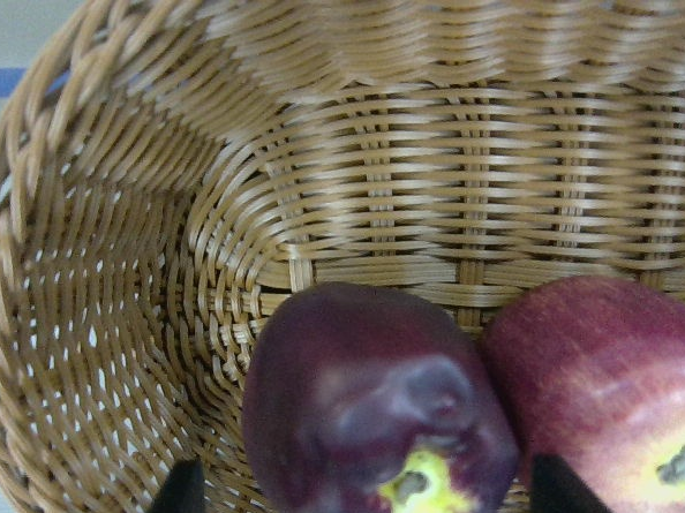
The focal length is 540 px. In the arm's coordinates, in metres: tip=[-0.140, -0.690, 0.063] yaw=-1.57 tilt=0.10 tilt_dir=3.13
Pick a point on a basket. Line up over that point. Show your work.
Basket: pixel (195, 160)
Going straight down, the gripper lands at: (363, 469)
Offset right in the picture ≈ -0.054 m
Offset up in the picture ≈ 0.091 m
Picture right, in the arm's axes = (cos(yaw), sin(yaw)) = (cos(-1.57), sin(-1.57)) = (0.001, -1.000)
Picture up, in the arm's axes = (-sin(yaw), cos(yaw)) = (1.000, 0.001)
Move = offset right · picture right + offset up · picture up = -0.054 · (0.001, -1.000) + 0.091 · (1.000, 0.001) = (0.091, 0.054) m
Goal = tip + move = (-0.140, -0.690) + (0.091, 0.054) = (-0.049, -0.636) m
Length of the move = √(0.091² + 0.054²) = 0.106 m
Lined up to begin with (within 0.02 m)? 0.106 ≥ 0.02, so no
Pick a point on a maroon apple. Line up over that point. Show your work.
Maroon apple: pixel (382, 444)
Going straight down, the gripper lands at: (363, 469)
Offset right in the picture ≈ 0.004 m
Offset up in the picture ≈ 0.020 m
Picture right, in the arm's axes = (cos(yaw), sin(yaw)) = (cos(-1.57), sin(-1.57)) = (0.001, -1.000)
Picture up, in the arm's axes = (-sin(yaw), cos(yaw)) = (1.000, 0.001)
Move = offset right · picture right + offset up · picture up = 0.004 · (0.001, -1.000) + 0.020 · (1.000, 0.001) = (0.020, -0.004) m
Goal = tip + move = (-0.140, -0.690) + (0.020, -0.004) = (-0.120, -0.694) m
Length of the move = √(0.020² + (-0.004)²) = 0.02040 m
Lined up to begin with (within 0.02 m)? 0.02040 ≥ 0.02, so no
